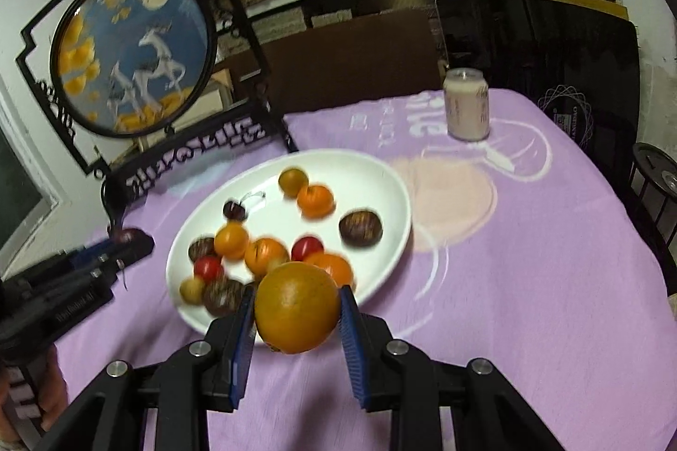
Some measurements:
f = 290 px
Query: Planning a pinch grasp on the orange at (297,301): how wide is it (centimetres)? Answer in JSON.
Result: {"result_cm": 3.3}
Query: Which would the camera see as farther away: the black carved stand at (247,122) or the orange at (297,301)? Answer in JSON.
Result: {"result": "black carved stand"}
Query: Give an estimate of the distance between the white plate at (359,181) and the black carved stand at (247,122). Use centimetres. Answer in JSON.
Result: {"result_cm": 26.5}
